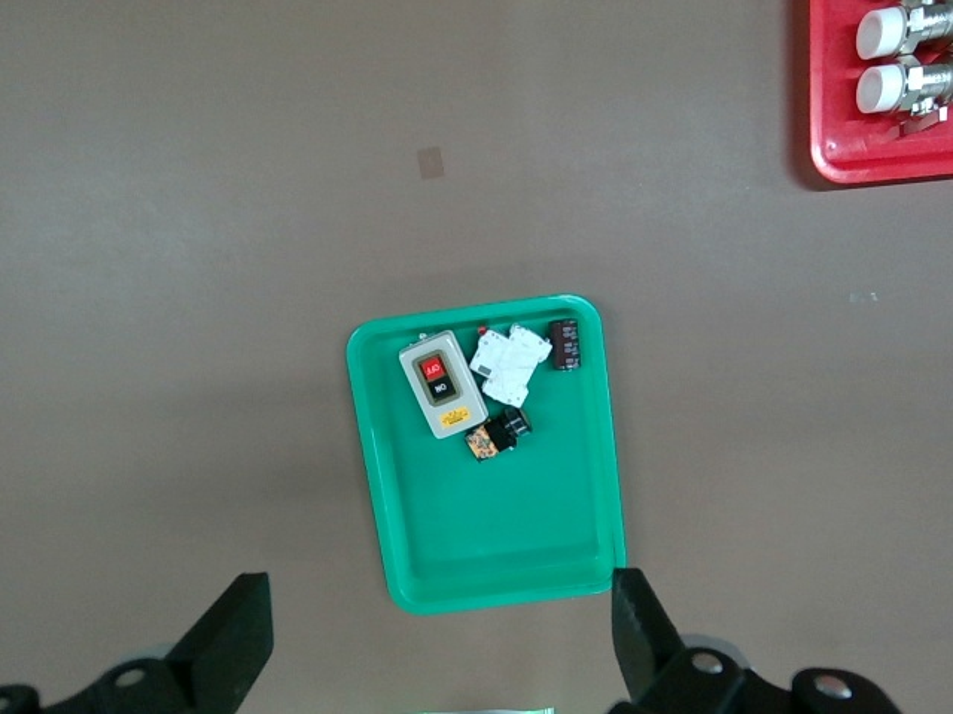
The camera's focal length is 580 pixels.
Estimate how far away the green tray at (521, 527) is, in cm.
63.8
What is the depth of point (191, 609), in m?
0.673
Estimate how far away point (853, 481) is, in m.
0.643
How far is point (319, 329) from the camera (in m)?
0.617
